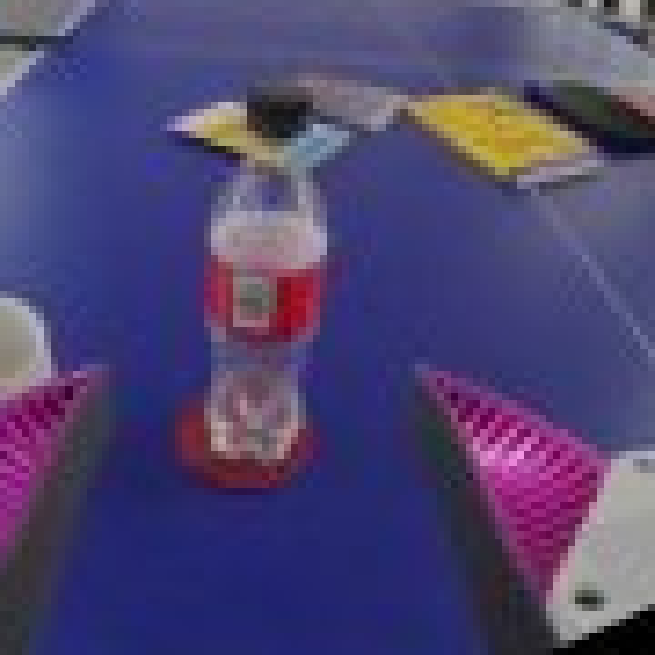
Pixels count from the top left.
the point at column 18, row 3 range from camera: 987mm
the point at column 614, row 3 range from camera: 4452mm
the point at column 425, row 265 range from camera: 622mm
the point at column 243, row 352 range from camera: 343mm
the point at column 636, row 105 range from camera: 1063mm
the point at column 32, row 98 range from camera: 844mm
